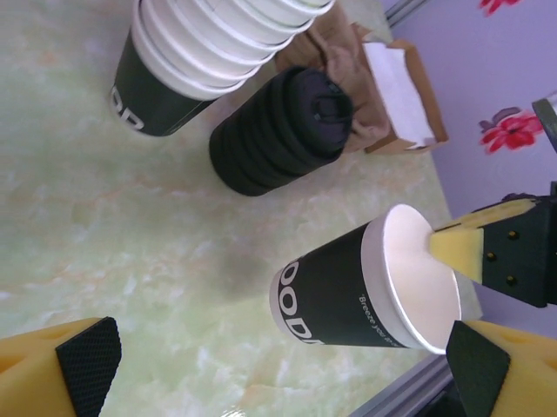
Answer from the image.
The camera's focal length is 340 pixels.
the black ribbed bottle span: 14.2cm
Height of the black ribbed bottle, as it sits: 12.5cm
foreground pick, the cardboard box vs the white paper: The cardboard box
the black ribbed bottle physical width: 8.2cm
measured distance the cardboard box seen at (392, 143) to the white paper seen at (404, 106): 13.2cm
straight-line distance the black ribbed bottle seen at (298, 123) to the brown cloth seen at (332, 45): 25.0cm
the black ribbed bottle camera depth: 27.0cm
